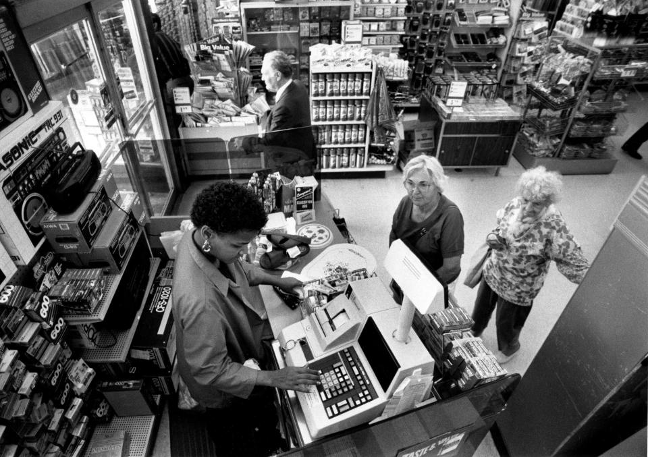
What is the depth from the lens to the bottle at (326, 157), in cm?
625.0
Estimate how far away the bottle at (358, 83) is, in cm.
554.7
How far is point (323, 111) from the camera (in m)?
5.76
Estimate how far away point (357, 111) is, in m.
5.77
